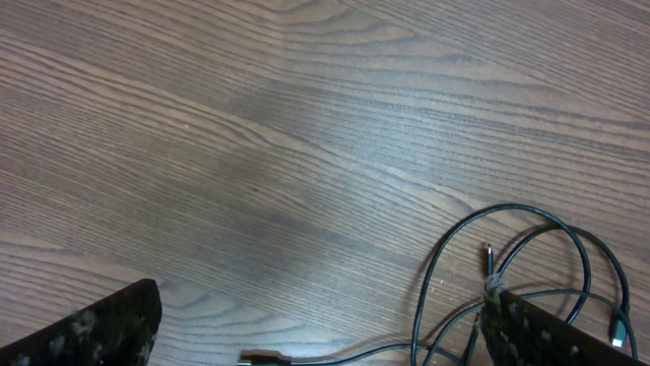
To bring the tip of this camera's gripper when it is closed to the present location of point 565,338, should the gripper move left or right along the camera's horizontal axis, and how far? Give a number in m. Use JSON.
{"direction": "right", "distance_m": 0.049}

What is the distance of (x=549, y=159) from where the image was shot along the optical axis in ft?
1.002

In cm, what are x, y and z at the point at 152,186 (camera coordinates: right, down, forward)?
(-15.5, 0.3, 29.4)

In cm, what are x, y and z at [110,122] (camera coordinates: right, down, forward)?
(-19.0, -5.4, 28.8)

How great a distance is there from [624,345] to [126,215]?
1.610 feet

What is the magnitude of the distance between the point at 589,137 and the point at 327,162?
0.808ft

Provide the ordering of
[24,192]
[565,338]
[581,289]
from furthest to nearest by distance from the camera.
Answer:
1. [581,289]
2. [24,192]
3. [565,338]

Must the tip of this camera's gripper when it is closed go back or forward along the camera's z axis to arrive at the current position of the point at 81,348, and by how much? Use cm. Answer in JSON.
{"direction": "back", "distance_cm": 3.0}

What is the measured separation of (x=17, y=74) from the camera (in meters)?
0.283

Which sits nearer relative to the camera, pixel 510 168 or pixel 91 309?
pixel 91 309

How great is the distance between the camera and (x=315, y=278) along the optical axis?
30.6 cm

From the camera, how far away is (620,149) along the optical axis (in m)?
0.307

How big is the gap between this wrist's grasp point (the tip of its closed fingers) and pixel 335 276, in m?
0.218

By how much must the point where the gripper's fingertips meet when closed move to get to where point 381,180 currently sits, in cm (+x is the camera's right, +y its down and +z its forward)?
(5.1, -3.7, 20.6)

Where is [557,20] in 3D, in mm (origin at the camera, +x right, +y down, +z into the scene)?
(210, -148, 296)

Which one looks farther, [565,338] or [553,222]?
[553,222]

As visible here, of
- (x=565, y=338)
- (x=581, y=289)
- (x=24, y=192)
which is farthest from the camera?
(x=581, y=289)

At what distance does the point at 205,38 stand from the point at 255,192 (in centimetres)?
14.1

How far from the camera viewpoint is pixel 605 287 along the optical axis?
0.317m

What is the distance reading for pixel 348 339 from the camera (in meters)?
0.312

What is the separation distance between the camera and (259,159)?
0.296m

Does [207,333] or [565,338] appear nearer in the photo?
[565,338]

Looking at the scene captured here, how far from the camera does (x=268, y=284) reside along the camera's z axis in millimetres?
304

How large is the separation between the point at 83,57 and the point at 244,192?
18.1 centimetres

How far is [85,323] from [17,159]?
0.318 metres

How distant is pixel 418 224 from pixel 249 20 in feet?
0.775

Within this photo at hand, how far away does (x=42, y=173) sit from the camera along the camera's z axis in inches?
11.41
